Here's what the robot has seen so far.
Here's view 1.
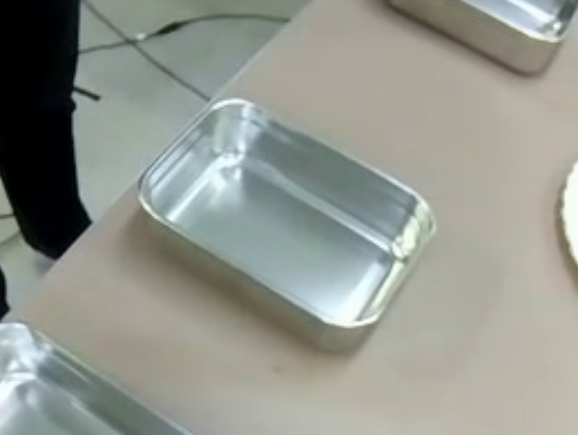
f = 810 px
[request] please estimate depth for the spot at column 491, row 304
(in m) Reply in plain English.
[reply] Depth: 0.586 meters.
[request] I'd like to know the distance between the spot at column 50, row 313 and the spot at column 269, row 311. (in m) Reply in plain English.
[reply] Somewhere around 0.149 meters.
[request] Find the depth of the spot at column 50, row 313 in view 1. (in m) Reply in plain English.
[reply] I'd estimate 0.531 meters.
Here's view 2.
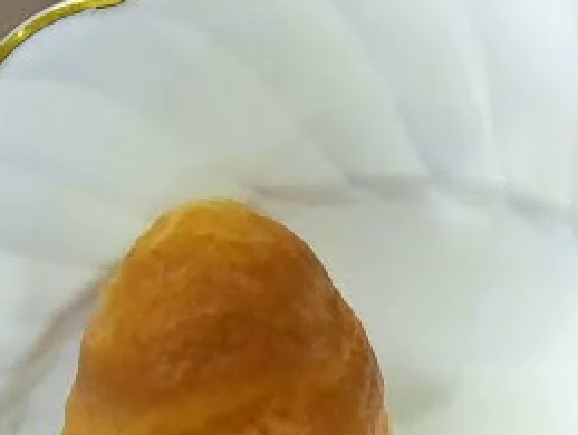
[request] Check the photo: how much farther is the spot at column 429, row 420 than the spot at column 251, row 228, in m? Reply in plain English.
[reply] Roughly 0.037 meters.
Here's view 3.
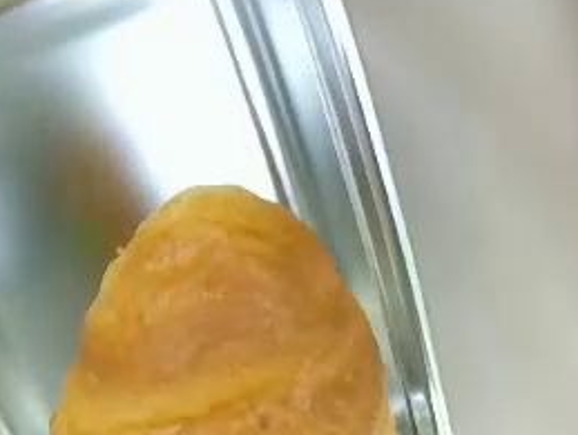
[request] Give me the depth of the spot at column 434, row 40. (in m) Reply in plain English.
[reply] Roughly 0.225 meters.
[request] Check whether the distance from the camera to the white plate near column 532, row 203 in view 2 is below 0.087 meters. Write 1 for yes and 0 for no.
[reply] 0
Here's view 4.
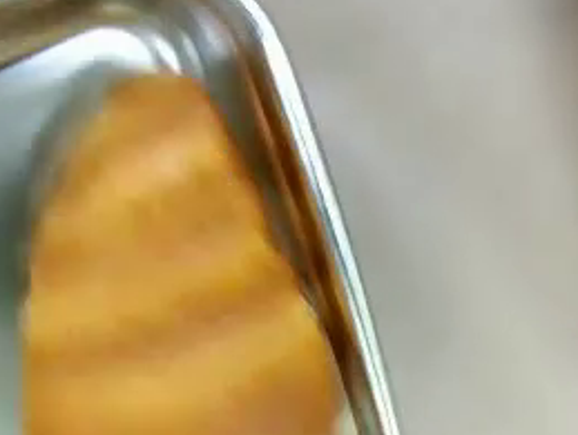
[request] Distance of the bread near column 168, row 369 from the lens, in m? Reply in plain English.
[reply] Close to 0.151 meters.
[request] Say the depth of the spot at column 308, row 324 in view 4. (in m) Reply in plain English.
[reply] I'd estimate 0.160 meters.
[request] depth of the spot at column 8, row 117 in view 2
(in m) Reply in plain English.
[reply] The camera is 0.100 meters from the spot at column 8, row 117 in view 2.
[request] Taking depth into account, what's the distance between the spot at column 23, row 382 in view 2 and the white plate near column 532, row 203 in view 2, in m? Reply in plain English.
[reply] It's about 0.082 meters.
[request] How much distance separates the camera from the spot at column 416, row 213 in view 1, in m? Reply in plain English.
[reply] Looks like 0.570 meters.
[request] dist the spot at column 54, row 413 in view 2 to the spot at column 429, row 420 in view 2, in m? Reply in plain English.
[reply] ~0.063 meters
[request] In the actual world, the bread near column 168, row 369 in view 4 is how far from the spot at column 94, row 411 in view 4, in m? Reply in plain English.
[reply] Approximately 0.017 meters.
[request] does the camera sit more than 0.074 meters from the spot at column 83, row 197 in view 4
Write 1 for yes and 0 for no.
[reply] 1
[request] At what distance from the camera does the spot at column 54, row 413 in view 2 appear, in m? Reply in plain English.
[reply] I'd estimate 0.123 meters.
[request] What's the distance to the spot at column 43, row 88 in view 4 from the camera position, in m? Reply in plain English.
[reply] That's 0.180 meters.
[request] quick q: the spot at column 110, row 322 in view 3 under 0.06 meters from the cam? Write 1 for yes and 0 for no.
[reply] 0
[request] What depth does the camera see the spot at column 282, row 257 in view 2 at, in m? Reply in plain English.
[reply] I'd say 0.097 meters.
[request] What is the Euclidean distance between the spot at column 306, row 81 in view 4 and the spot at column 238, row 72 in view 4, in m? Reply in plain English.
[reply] 0.026 meters or so.
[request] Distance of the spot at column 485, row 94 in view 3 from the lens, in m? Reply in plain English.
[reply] Close to 0.233 meters.
